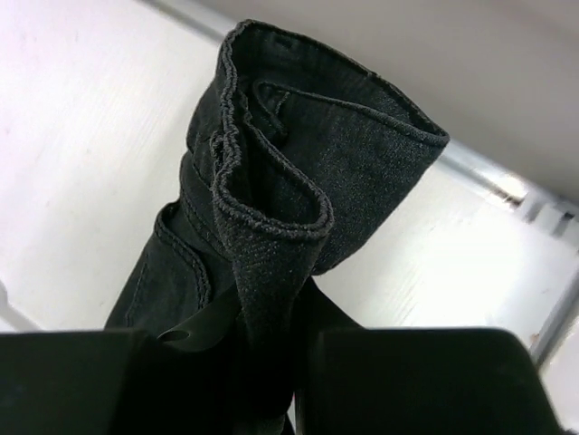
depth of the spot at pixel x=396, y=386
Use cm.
Along the camera's viewing axis, the spot at pixel x=396, y=386 is 3.1 cm out.
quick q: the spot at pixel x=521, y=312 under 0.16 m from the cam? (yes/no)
No
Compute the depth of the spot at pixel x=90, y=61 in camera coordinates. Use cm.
In camera coordinates, the spot at pixel x=90, y=61 has a depth of 38.3 cm.
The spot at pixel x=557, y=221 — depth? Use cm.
Measured from the camera, the spot at pixel x=557, y=221 is 33.9 cm away.
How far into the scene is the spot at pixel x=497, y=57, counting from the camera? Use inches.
In this image, the depth of the spot at pixel x=497, y=57 is roughly 9.3 in.
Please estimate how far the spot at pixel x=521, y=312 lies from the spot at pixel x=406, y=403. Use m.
The distance separating the spot at pixel x=521, y=312 and the spot at pixel x=406, y=403 is roughly 0.369 m.
